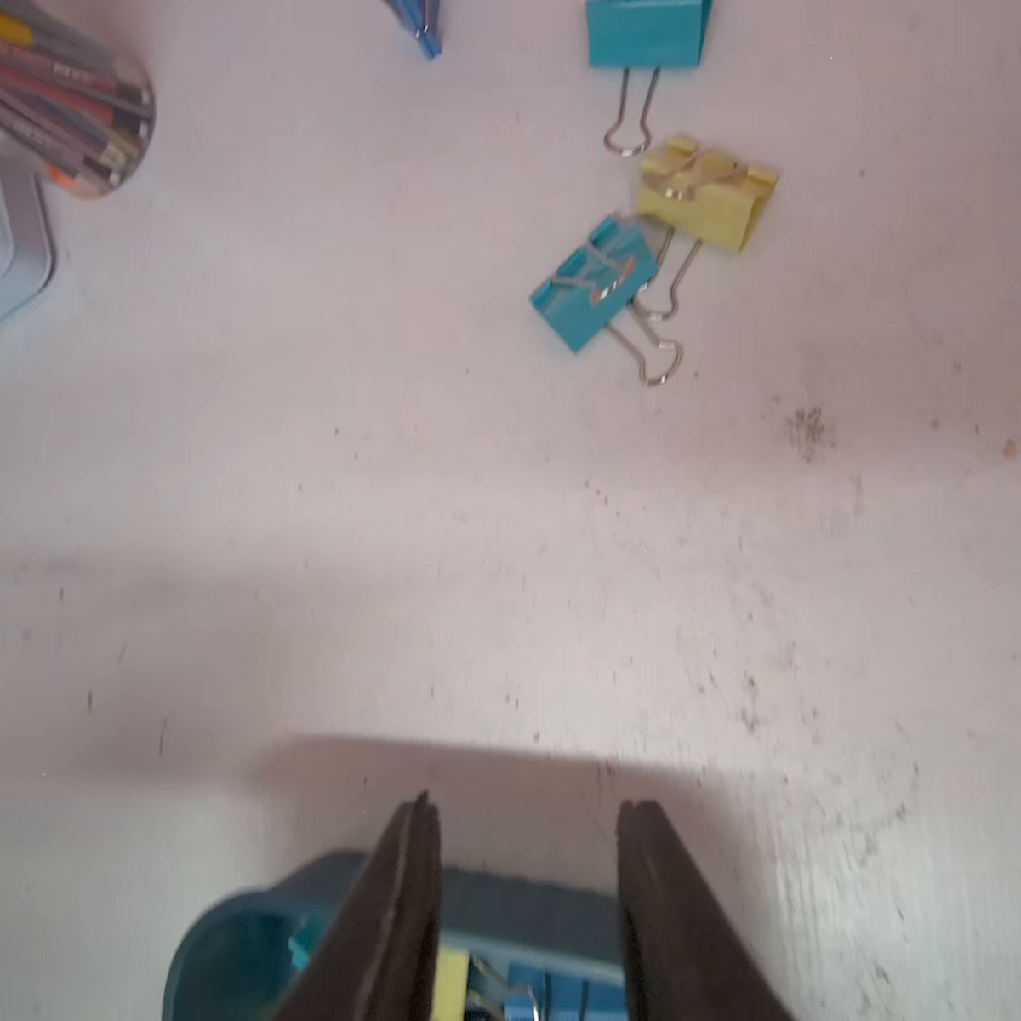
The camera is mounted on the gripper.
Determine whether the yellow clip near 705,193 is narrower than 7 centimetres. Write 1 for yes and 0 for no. 1
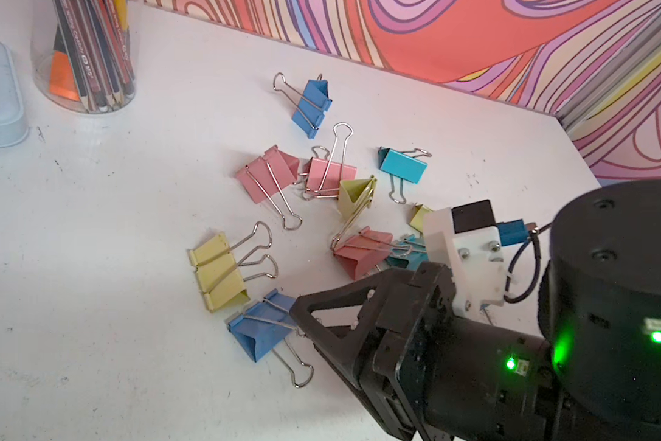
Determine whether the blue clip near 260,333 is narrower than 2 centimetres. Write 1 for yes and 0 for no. 0
